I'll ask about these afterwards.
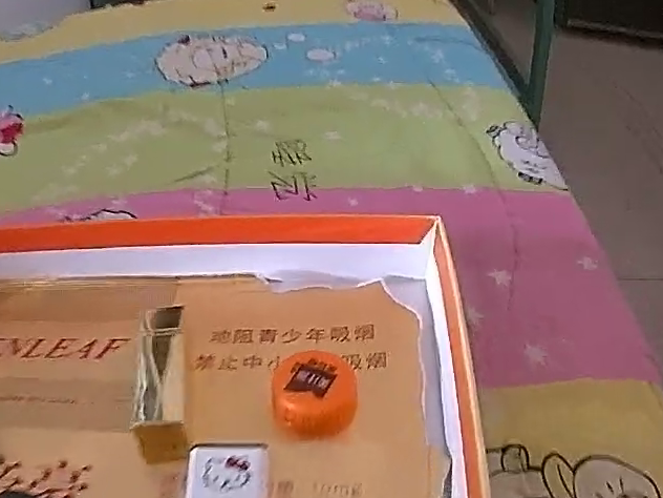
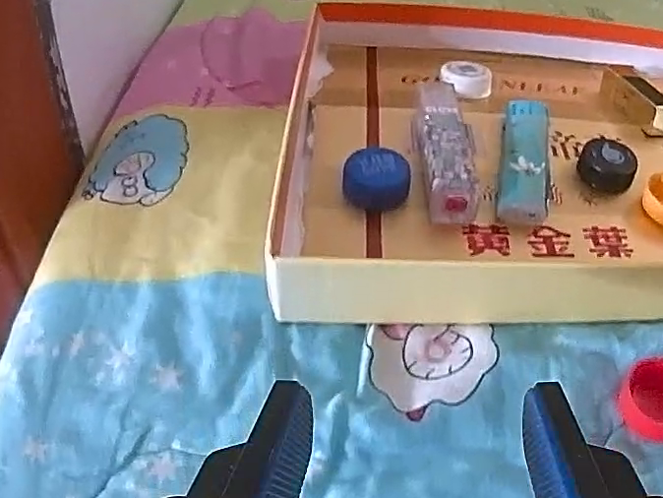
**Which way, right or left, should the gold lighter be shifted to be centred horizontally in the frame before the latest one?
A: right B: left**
A

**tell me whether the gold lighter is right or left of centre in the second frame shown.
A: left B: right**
B

